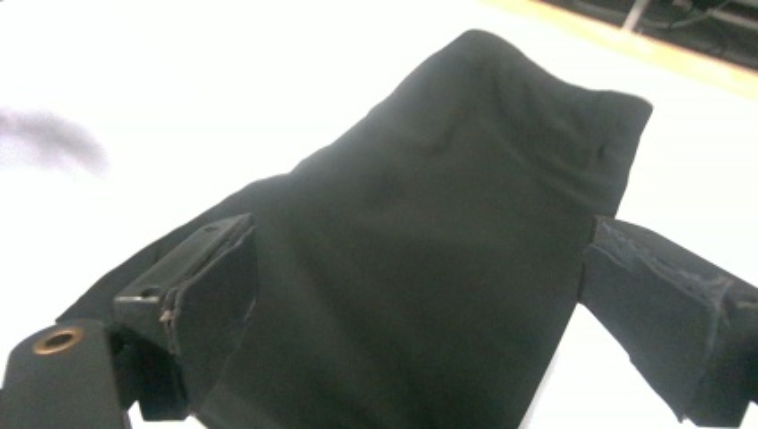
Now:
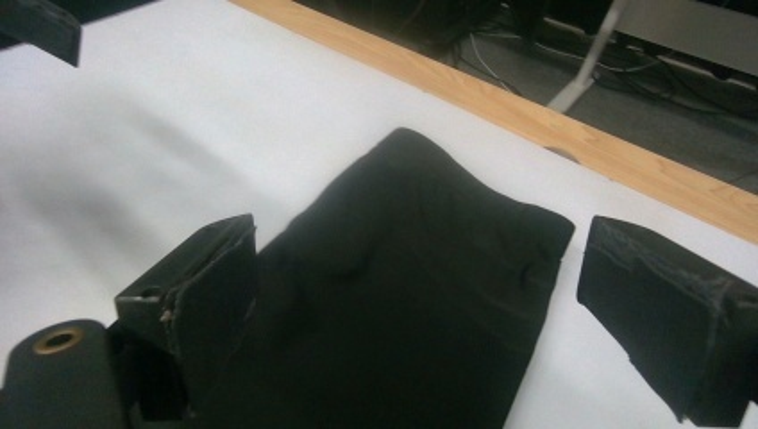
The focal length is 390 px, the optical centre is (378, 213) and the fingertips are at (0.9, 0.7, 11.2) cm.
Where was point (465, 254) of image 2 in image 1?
[542, 135]
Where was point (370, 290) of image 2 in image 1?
[454, 161]
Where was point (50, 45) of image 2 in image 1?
out of view
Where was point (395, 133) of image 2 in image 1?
[467, 34]
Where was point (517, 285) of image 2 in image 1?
[596, 159]
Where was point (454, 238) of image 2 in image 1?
[531, 121]
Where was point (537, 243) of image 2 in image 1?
[614, 123]
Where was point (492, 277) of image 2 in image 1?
[570, 153]
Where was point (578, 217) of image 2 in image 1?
[655, 96]
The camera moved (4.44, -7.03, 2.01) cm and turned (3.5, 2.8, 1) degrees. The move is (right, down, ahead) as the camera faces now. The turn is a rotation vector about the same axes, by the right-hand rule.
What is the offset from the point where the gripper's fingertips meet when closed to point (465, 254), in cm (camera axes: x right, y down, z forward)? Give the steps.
In image 1: (542, 135)
Lens distortion: small
Corrected for the turn = (542, 135) rotated by (-3.5, -2.8, -1) degrees = (517, 158)
Disparity in y = 158 - 254 = -96 px
Pixels from centre = 158 - 213 = -55 px
Depth = (focal length * move down - pixels from centre * move ahead) / disparity = (390 * (-7.03) - (-55) * 2.01) / (-96) = (-2741.7 - (-110.55)) / (-96) = -2631.15 / (-96) = 27.4 cm
Right of the camera = (x - centre x) * depth / focal length = (465 - 378) * 27.4 / 390 = 6.1 cm
Down from the camera = (y - centre y) * depth / focal length = (254 - 213) * 27.4 / 390 = 2.9 cm
Offset = (right, down, depth) - fingertips = (6.1, 2.9, 27.4) - (0.9, 0.7, 11.2) = (5.2, 2.2, 16.2) cm
Would the fingertips close on that exact spot? no
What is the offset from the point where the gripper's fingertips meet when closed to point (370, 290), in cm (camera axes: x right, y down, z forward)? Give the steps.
In image 1: (454, 161)
Lens distortion: small
Corrected for the turn = (454, 161) rotated by (-3.5, -2.8, -1) degrees = (433, 184)
Disparity in y = 184 - 290 = -106 px
Pixels from centre = 184 - 213 = -29 px
Depth = (focal length * move down - pixels from centre * move ahead) / disparity = (390 * (-7.03) - (-29) * 2.01) / (-106) = (-2741.7 - (-58.29)) / (-106) = -2683.41 / (-106) = 25.3 cm
Right of the camera = (x - centre x) * depth / focal length = (370 - 378) * 25.3 / 390 = -0.5 cm
Down from the camera = (y - centre y) * depth / focal length = (290 - 213) * 25.3 / 390 = 5.0 cm
Offset = (right, down, depth) - fingertips = (-0.5, 5.0, 25.3) - (0.9, 0.7, 11.2) = (-1.4, 4.3, 14.1) cm
Would the fingertips close on that exact spot? no
